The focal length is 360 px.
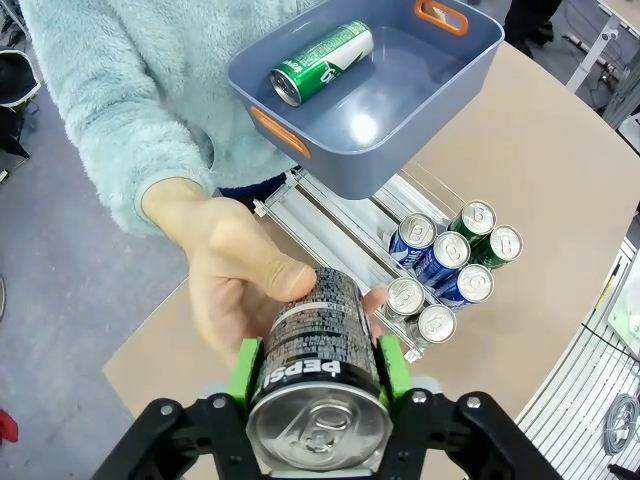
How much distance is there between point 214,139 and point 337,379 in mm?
453

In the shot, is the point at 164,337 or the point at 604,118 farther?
the point at 604,118

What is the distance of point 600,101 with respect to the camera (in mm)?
1748

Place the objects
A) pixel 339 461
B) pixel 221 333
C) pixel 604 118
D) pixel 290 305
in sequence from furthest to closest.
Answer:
pixel 604 118, pixel 221 333, pixel 290 305, pixel 339 461

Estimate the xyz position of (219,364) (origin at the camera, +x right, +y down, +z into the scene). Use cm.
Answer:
(-17.6, 20.9, 57.3)

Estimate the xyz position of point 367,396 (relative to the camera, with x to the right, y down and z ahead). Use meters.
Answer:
(0.013, 0.045, 0.097)

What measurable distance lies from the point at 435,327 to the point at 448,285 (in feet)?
0.24

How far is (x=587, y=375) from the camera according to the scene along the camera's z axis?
630mm

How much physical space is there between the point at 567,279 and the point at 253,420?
2.239 ft

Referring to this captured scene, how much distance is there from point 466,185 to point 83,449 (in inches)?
77.63

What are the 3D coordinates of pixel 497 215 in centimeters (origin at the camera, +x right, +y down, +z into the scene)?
(32.7, -5.0, 61.7)

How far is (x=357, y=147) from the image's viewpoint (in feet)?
1.28

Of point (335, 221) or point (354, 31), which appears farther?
point (335, 221)

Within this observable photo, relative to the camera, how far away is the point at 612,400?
60.5 cm

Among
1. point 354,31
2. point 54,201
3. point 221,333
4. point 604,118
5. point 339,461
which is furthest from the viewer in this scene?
point 54,201

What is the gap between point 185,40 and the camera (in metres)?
0.35

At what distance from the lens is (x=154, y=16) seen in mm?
316

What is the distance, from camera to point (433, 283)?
0.54 metres

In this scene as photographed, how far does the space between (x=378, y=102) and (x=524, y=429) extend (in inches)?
27.97

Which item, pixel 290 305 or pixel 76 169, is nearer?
pixel 290 305

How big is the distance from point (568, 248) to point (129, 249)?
175.1 cm

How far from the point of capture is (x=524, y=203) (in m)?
0.62

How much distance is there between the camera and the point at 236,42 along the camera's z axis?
1.238 ft
